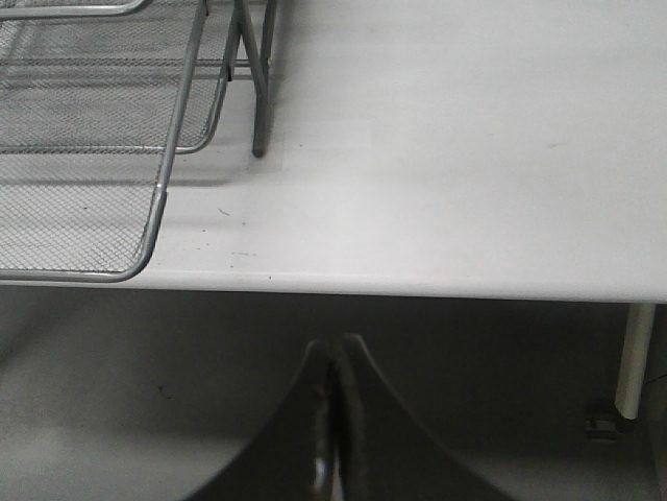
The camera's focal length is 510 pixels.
**Question:** camera to the surface at x=410, y=26 distance pls
In inches, please. Return JSON.
**Answer:** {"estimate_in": 19.3}

**Question:** distance from camera to the surface at x=566, y=332? In inches, please. Return JSON.
**Answer:** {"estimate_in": 38.9}

**Question:** How distant is the surface at x=402, y=351 from the surface at x=233, y=423? In inches, please. Return JSON.
**Answer:** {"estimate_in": 14.8}

**Question:** How long would a straight line from the surface at x=410, y=26 to the surface at x=131, y=217 be? In inches, please. Return JSON.
**Answer:** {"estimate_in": 12.1}

**Question:** Please identify which of the surface at x=233, y=423 and the surface at x=278, y=37 is nearest the camera. Return JSON.
**Answer:** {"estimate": "surface at x=278, y=37"}

**Question:** 30 inches: is the surface at x=131, y=217 farther than that from the camera? Return JSON.
**Answer:** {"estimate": false}

